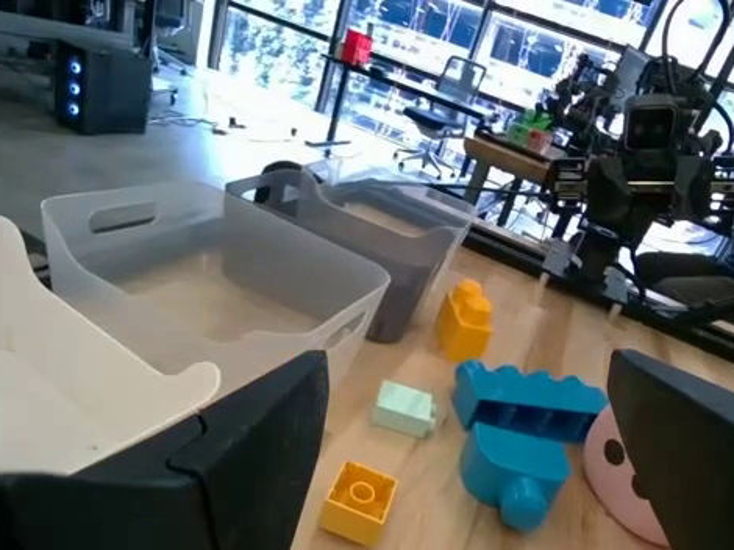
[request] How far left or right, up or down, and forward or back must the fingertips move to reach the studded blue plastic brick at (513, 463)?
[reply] 4.0 centimetres to the right, 15.4 centimetres down and 16.0 centimetres forward.
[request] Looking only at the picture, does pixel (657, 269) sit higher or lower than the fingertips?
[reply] Higher.
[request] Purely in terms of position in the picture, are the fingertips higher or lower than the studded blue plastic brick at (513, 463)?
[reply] Higher.
